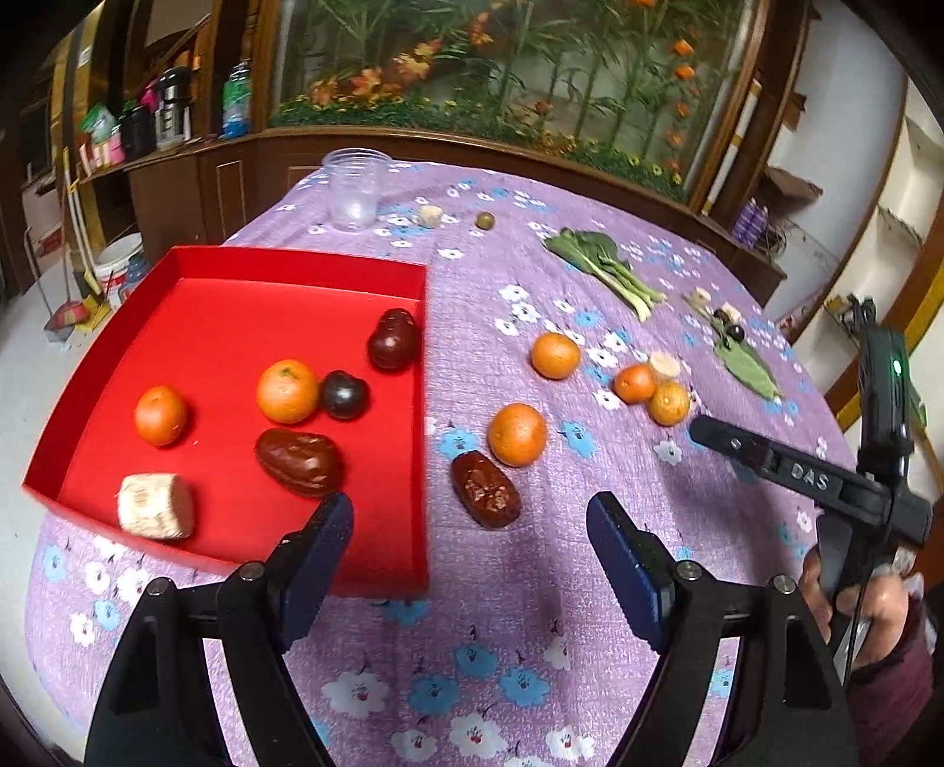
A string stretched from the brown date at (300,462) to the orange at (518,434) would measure 111 millimetres.
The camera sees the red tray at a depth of 251 millimetres.
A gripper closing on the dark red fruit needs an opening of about 33 millimetres.
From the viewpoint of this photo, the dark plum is 190 millimetres away.
